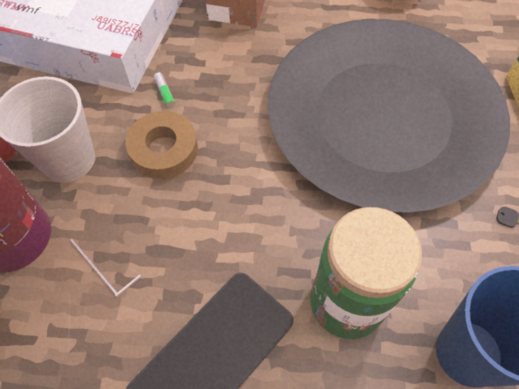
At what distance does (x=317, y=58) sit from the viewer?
0.58 m

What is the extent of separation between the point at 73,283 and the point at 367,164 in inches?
12.13

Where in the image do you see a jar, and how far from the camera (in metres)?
(364,271), 0.336 metres

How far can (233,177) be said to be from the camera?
52.2 cm

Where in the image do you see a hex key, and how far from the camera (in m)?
(100, 273), 0.472 m

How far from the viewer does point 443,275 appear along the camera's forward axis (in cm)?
47.2

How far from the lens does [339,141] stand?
0.54 m

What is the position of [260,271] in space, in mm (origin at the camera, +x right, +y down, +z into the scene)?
(1, 71, 475)

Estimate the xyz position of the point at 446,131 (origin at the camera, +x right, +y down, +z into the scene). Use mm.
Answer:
(198, -67, 543)

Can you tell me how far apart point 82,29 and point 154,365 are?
35.3cm

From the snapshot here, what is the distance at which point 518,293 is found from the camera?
0.39 m

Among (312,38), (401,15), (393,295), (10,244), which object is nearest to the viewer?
(393,295)

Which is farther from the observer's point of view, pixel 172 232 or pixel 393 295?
pixel 172 232

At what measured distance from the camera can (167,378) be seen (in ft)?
1.39

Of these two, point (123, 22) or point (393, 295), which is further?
point (123, 22)

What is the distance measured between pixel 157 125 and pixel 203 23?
172mm

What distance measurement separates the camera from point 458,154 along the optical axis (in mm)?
523

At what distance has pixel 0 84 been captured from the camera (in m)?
0.58

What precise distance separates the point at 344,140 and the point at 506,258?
193mm
